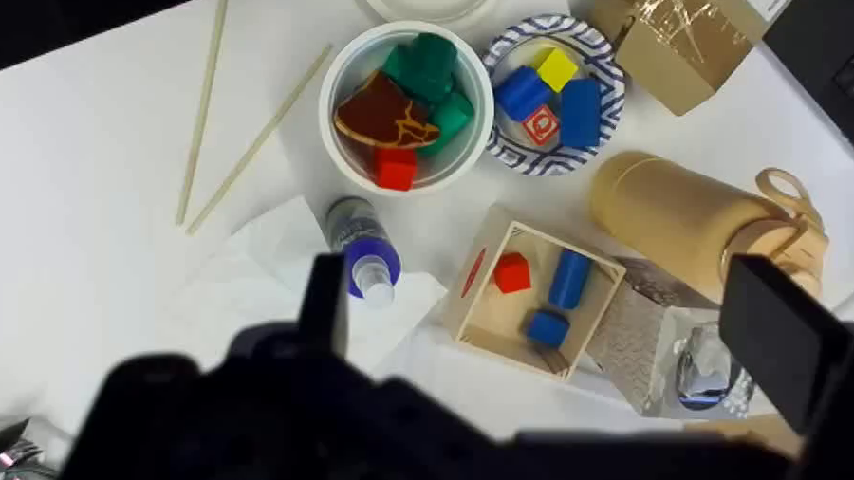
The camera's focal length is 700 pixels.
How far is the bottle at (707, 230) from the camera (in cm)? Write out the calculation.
Physical span ≈ 10.1 cm
Opposite edges: (700, 292), (714, 179)
Span in pixels = √((714 - 700)² + (292 - 179)²) = 114 px
Depth = focal length × physical span / span in pixels = 700 × 10.1 / 114 = 62.0 cm
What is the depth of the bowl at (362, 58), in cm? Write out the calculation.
Physical span ≈ 15.5 cm
Opposite edges: (319, 108), (493, 108)
Span in pixels = 493 - 319 = 174 px
Depth = focal length × physical span / span in pixels = 700 × 15.5 / 174 = 62.4 cm
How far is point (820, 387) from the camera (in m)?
0.125
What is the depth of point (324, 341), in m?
0.123
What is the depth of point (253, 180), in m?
0.662
